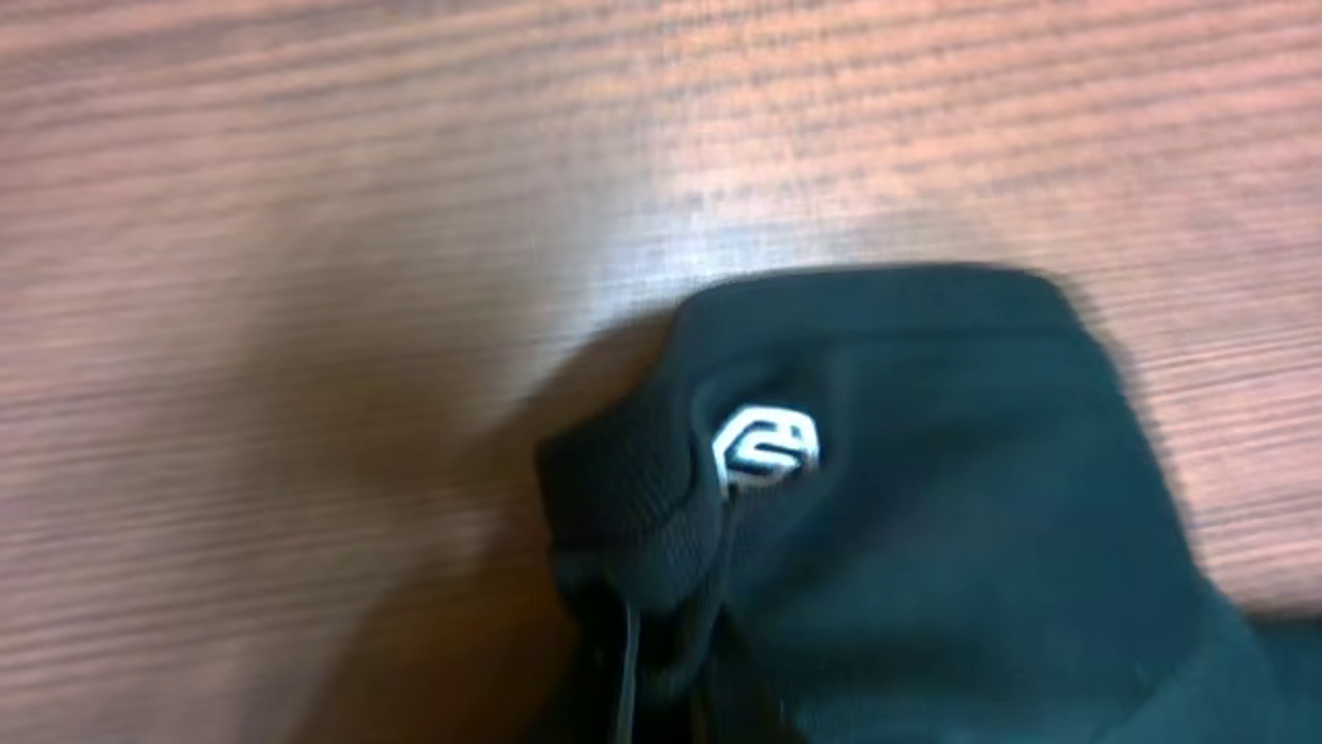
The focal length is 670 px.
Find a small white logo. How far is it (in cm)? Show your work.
Location: (765, 447)
Edges: (757, 406), (774, 485)
Apparent span = sqrt((774 - 757)**2 + (485 - 406)**2) = 81 px
Physical span ~ 1.7 cm
Depth = focal length * physical span / apparent span = 670 * 1.7 / 81 = 14.1 cm
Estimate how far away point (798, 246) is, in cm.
14.8
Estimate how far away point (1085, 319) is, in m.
0.159
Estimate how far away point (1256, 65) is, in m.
0.170
